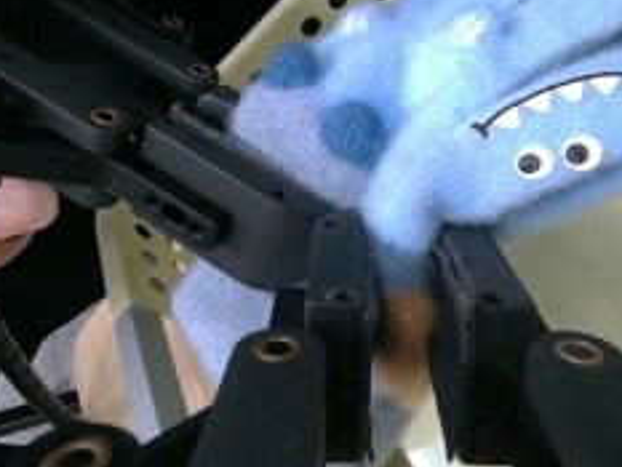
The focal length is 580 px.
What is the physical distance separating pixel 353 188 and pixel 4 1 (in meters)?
0.097

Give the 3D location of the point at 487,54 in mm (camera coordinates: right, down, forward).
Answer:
(29, -30, 94)

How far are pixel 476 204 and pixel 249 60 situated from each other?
159 millimetres

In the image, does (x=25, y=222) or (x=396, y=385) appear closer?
(x=396, y=385)

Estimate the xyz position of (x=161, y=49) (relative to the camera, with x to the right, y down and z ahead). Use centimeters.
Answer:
(-3.6, -4.4, 13.9)

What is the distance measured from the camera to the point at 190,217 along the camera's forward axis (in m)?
0.113

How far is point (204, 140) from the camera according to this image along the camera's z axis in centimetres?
11.4

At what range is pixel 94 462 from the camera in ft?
0.181

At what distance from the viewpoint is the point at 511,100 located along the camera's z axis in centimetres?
8.9

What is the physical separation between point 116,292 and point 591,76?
175 mm

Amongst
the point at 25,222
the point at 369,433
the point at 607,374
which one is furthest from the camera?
the point at 25,222

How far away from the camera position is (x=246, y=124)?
4.67 inches

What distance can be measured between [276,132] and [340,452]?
67 millimetres

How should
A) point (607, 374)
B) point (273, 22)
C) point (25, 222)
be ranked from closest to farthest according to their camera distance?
1. point (607, 374)
2. point (25, 222)
3. point (273, 22)

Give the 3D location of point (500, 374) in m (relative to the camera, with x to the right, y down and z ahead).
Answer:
(0.024, 0.018, 0.072)

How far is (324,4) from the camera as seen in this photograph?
0.730 feet

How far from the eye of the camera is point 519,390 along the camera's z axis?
0.225ft

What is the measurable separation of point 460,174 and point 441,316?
2.2cm

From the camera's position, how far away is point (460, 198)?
9.1cm

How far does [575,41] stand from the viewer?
0.291 ft

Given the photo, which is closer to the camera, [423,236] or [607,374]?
[607,374]

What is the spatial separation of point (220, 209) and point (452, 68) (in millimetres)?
50

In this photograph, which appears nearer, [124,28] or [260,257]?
[260,257]
